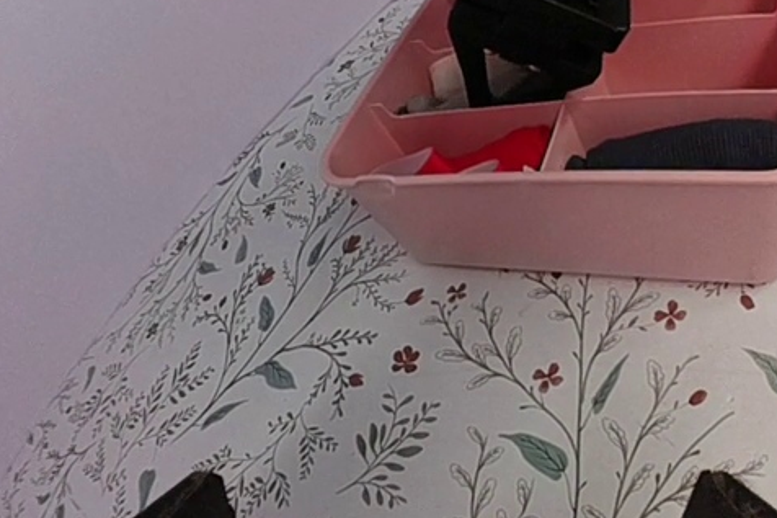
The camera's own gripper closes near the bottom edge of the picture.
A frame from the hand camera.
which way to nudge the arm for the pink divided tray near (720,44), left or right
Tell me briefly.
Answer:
Right, as far as I can tell.
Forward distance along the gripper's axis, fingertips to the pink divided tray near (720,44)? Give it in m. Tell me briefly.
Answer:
That'd be 0.203 metres.
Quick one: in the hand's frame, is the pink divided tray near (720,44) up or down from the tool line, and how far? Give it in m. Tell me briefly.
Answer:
Target offset 0.064 metres up.
